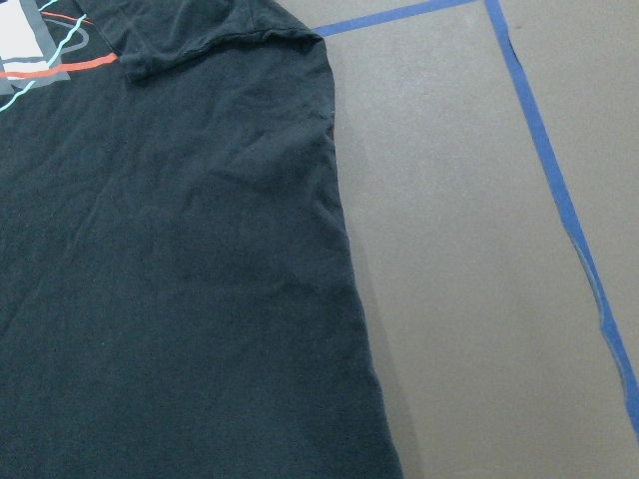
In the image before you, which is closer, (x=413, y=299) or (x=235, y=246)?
(x=413, y=299)

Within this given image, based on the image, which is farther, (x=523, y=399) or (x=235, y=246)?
(x=235, y=246)

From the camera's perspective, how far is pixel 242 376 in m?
0.28

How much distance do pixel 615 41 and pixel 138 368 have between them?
15.35 inches

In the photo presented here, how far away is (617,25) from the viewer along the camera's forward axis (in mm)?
325

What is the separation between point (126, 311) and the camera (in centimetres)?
30.4

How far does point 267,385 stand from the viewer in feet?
0.90

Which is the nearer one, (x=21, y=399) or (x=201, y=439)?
(x=201, y=439)

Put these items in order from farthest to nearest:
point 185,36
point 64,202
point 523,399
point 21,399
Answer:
1. point 185,36
2. point 64,202
3. point 21,399
4. point 523,399

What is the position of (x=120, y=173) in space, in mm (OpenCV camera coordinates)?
(-148, -48, 341)

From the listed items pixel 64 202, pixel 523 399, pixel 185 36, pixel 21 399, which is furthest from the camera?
pixel 185 36

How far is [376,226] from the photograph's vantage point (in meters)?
0.30

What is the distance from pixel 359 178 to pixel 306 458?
17.8 cm

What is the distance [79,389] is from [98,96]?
0.734 feet

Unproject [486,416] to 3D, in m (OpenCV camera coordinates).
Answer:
(0.092, 0.099, 0.256)

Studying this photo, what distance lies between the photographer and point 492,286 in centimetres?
27.9

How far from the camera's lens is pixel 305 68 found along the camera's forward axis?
35.1 cm

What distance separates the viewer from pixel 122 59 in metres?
0.37

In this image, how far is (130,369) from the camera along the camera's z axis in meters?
0.29

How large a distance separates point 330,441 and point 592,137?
0.826 ft

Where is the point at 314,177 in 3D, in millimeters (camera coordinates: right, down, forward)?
(-5, -41, 312)

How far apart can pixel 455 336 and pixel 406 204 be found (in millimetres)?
90

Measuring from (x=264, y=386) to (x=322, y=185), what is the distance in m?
0.13
